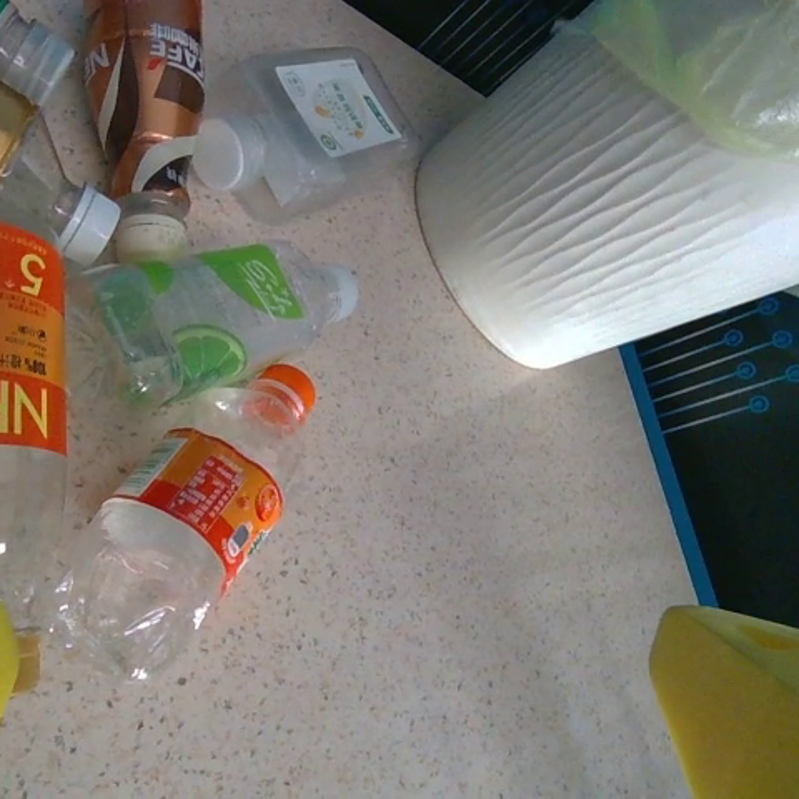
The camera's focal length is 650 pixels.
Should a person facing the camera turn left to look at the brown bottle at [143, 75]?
No.
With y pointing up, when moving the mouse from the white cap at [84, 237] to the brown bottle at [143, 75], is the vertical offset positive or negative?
Positive.
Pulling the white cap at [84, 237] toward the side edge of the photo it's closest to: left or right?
Left.
